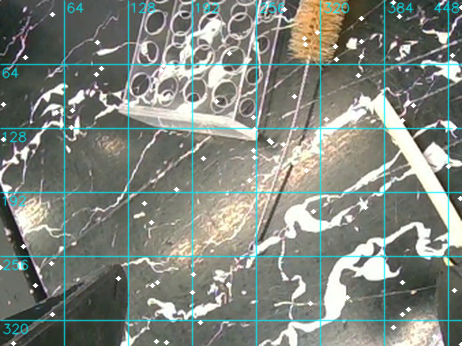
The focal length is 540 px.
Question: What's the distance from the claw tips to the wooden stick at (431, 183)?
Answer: 0.137 metres

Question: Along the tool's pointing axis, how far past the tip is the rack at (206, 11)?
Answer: 0.227 metres

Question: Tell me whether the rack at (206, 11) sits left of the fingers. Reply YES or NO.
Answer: YES

